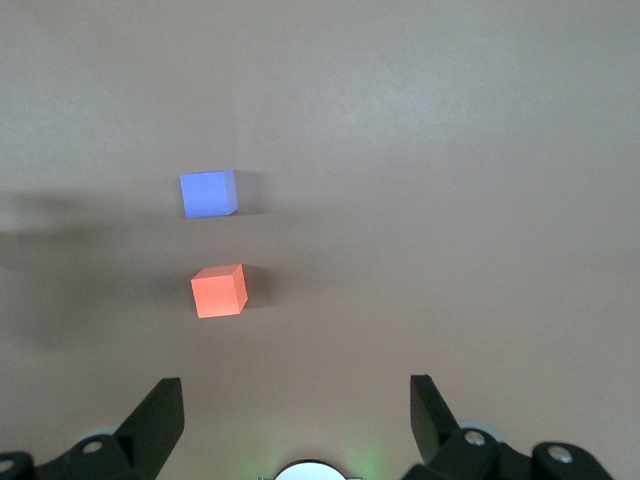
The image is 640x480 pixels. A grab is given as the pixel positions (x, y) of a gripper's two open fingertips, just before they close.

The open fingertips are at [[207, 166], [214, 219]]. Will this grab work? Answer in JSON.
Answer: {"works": true}

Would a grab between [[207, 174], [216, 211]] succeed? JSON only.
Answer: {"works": false, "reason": "too_narrow"}

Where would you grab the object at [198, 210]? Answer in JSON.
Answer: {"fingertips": [[203, 162], [220, 223]]}

